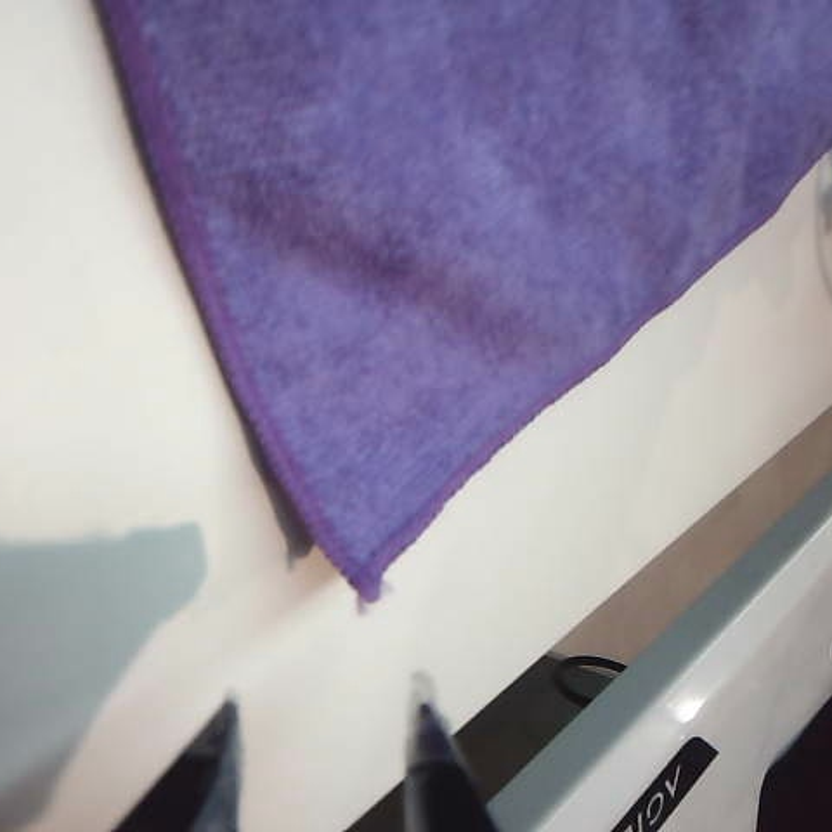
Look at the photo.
[request] 5 cm forward along the gripper axis — would that still leave it short of the cloth at (432, 203)? (yes/no)
[reply] Yes
[request] From the wrist cam's point of view, where is the cloth at (432, 203) relative to the gripper's aim, horizontally and vertically? Use centimeters. Number only. Use signs: + is right and up.
[reply] (1.4, 4.1)
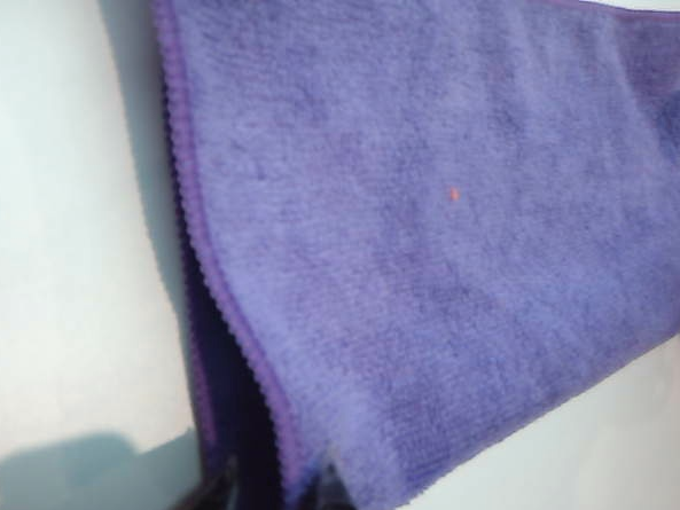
[request] 10 cm forward along the gripper axis — would that still leave it short of the cloth at (435, 189)? (yes/no)
[reply] No
[request] From the wrist cam's point of view, where is the cloth at (435, 189) relative to the gripper's aim, horizontally and vertically? Use centimeters. Number only. Positive means right and up.
[reply] (3.9, 2.7)
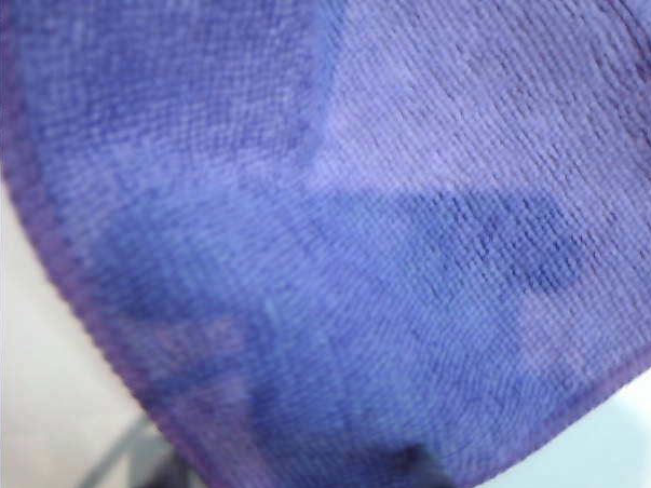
[request] 1.6 cm forward along the gripper axis — would that still leave it short of the cloth at (351, 232)? (yes/no)
[reply] Yes
[request] From the wrist cam's point of view, where is the cloth at (351, 232) relative to the gripper's aim, horizontally and vertically? Use centimeters. Number only. Use signs: + is right and up.
[reply] (0.9, 2.7)
